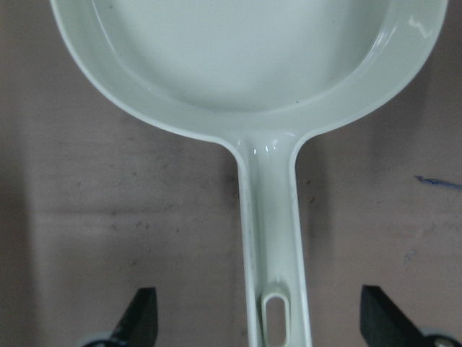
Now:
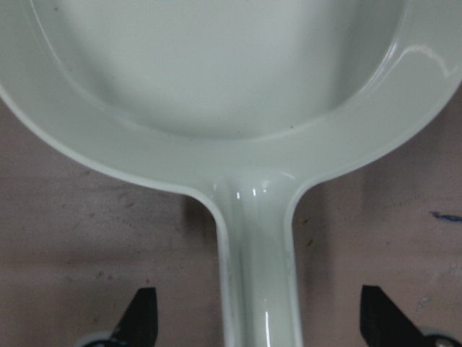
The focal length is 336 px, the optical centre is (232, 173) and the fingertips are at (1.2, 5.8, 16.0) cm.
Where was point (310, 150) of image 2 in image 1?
[310, 117]
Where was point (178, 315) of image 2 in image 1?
[202, 260]
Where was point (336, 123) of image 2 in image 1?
[333, 98]
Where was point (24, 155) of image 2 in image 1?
[82, 124]
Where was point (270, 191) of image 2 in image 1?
[278, 145]
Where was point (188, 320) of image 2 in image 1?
[210, 265]
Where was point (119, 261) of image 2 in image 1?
[155, 213]
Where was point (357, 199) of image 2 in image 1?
[352, 164]
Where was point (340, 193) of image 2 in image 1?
[338, 158]
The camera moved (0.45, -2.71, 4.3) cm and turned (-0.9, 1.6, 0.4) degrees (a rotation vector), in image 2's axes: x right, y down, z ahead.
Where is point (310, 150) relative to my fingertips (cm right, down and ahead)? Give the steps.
Same point in image 1: (310, 117)
Lens distortion: small
Without the rotation = (310, 117) rotated by (0.9, -1.6, -0.4) degrees = (300, 111)
Shift in y = 111 - 150 = -39 px
Pixels from centre = 111 - 173 = -62 px
Depth = (focal length · move down - pixels from centre · move ahead) / shift = (336 · (-2.71) - (-62) · 4.3) / (-39) = (-910.56 - (-266.6)) / (-39) = -643.96 / (-39) = 16.5 cm
Right of the camera = (x - centre x) · depth / focal length = (310 - 232) · 16.5 / 336 = 3.8 cm
Down from the camera = (y - centre y) · depth / focal length = (150 - 173) · 16.5 / 336 = -1.1 cm
From the fingertips = (right, down, depth) - fingertips = (3.8, -1.1, 16.5) - (1.2, 5.8, 16.0) = (2.6, -6.9, 0.5) cm
Between the fingers? no
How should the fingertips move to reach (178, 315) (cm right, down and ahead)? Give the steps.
Same point in image 1: (202, 260)
Lens distortion: small
Without the rotation = (202, 260) rotated by (0.9, -1.6, -0.4) degrees = (193, 255)
Shift in y = 255 - 315 = -60 px
Pixels from centre = 255 - 173 = 82 px
Depth = (focal length · move down - pixels from centre · move ahead) / shift = (336 · (-2.71) - 82 · 4.3) / (-60) = (-910.56 - 352.6) / (-60) = -1263.16 / (-60) = 21.1 cm
Right of the camera = (x - centre x) · depth / focal length = (178 - 232) · 21.1 / 336 = -3.4 cm
Down from the camera = (y - centre y) · depth / focal length = (315 - 173) · 21.1 / 336 = 8.9 cm
From the fingertips = (right, down, depth) - fingertips = (-3.4, 8.9, 21.1) - (1.2, 5.8, 16.0) = (-4.6, 3.1, 5.1) cm
Between the fingers? no
